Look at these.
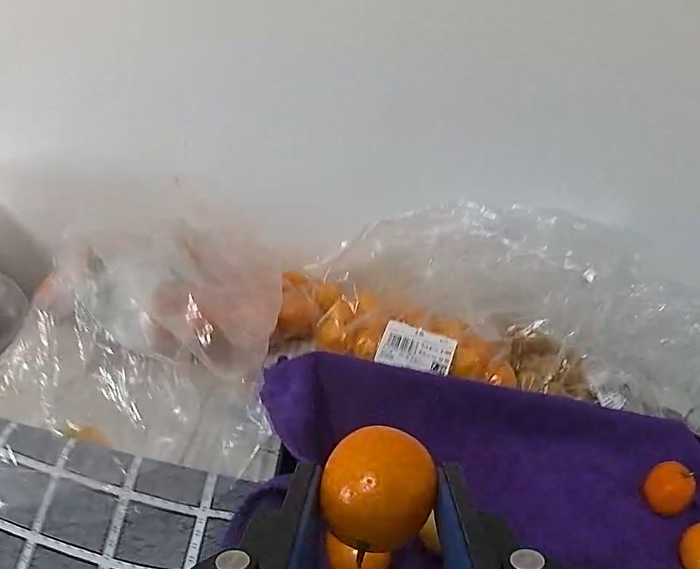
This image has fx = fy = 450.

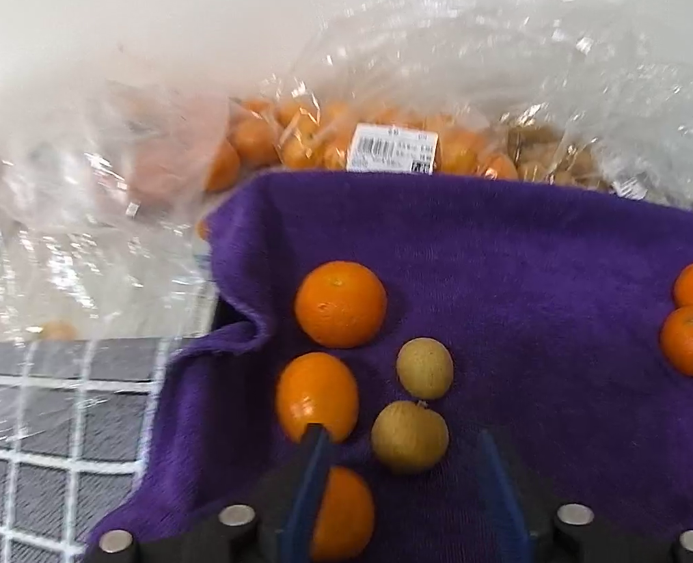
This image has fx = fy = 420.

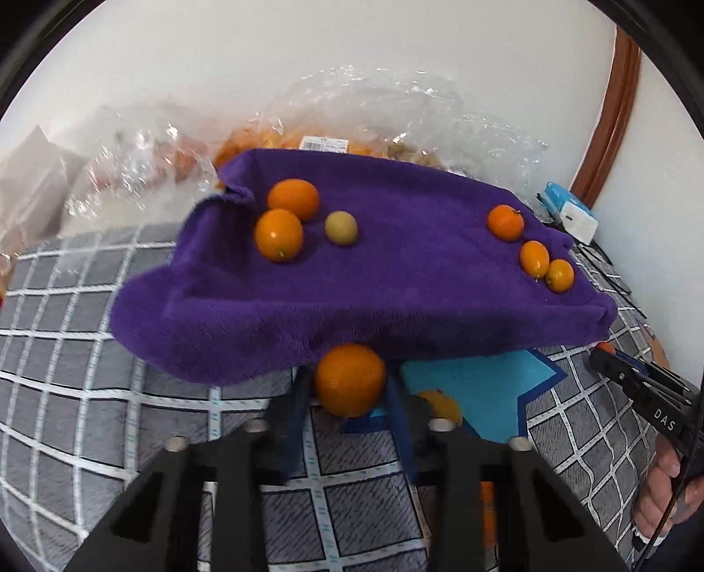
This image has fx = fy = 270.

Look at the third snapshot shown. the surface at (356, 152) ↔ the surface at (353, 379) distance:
27.4 centimeters
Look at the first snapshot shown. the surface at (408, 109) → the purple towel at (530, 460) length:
30.9 centimeters
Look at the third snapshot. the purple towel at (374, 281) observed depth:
17.5 centimeters
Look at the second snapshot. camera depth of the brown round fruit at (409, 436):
14.0 centimeters
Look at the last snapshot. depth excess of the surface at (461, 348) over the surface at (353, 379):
3.7 centimeters
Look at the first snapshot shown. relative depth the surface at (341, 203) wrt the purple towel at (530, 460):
14.2 centimeters
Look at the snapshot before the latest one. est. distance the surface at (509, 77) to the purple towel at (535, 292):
18.3 centimeters
